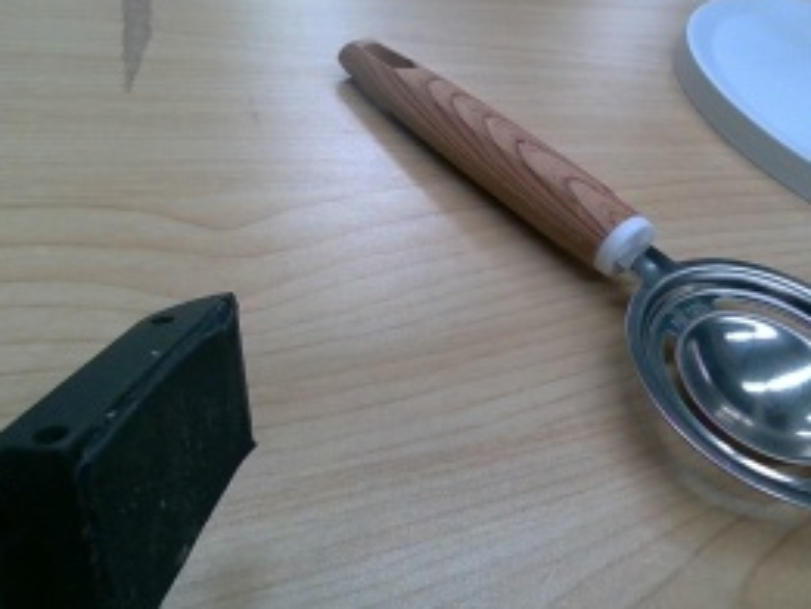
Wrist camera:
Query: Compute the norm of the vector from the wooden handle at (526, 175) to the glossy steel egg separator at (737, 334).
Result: About 0.068 m
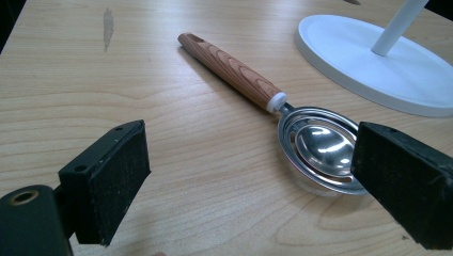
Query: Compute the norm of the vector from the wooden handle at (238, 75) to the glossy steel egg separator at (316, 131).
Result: About 0.073 m
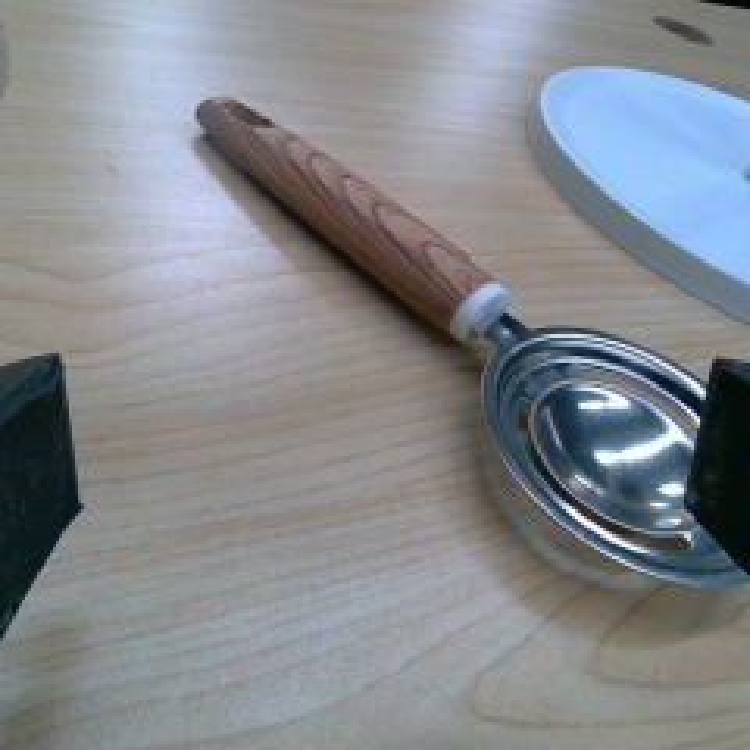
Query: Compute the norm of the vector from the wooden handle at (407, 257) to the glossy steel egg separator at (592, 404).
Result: About 0.059 m
